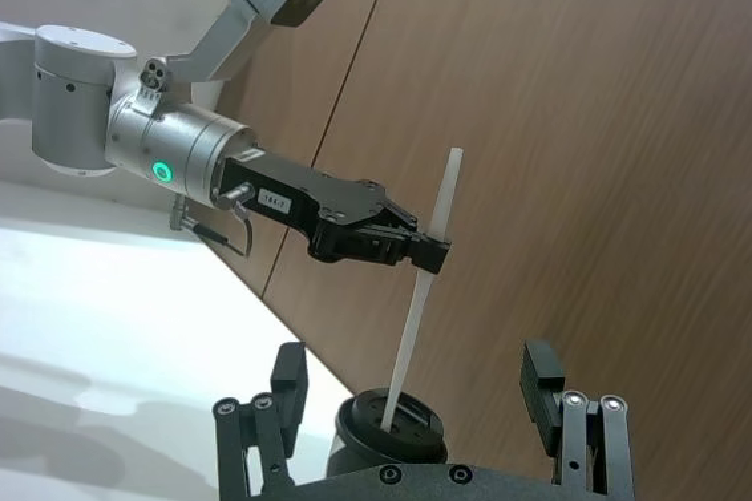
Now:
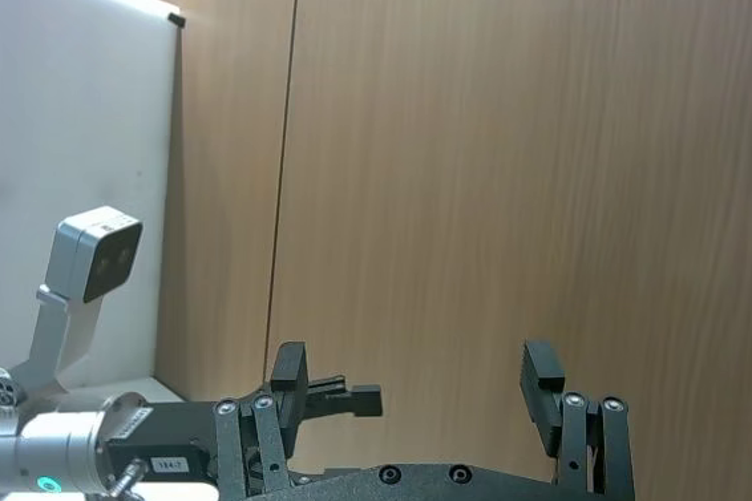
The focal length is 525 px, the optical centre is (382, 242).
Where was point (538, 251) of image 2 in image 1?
[593, 156]
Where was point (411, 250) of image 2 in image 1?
[467, 135]
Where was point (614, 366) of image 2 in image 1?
[631, 274]
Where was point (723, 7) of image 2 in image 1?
out of view
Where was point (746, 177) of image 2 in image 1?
out of view
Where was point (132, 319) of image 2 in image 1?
hidden
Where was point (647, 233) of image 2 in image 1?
[707, 156]
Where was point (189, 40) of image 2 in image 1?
out of view
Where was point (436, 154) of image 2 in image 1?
[522, 47]
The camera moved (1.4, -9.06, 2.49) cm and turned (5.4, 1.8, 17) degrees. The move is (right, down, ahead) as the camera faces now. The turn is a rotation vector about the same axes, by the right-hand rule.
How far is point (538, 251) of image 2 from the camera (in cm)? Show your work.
Match in image 1: (593, 156)
Lens distortion: small
Corrected for the turn = (593, 156) rotated by (-5.4, -1.8, -17) degrees = (545, 152)
Disparity in y = 152 - 251 = -99 px
Pixels from centre = 152 - 242 = -90 px
Depth = (focal length * move down - pixels from centre * move ahead) / disparity = (525 * (-9.06) - (-90) * 2.49) / (-99) = (-4756.5 - (-224.1)) / (-99) = -4532.4 / (-99) = 45.8 cm
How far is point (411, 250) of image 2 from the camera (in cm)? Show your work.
Match in image 1: (467, 135)
Lens distortion: small
Corrected for the turn = (467, 135) rotated by (-5.4, -1.8, -17) degrees = (422, 168)
Disparity in y = 168 - 250 = -82 px
Pixels from centre = 168 - 242 = -74 px
Depth = (focal length * move down - pixels from centre * move ahead) / disparity = (525 * (-9.06) - (-74) * 2.49) / (-82) = (-4756.5 - (-184.26)) / (-82) = -4572.24 / (-82) = 55.8 cm
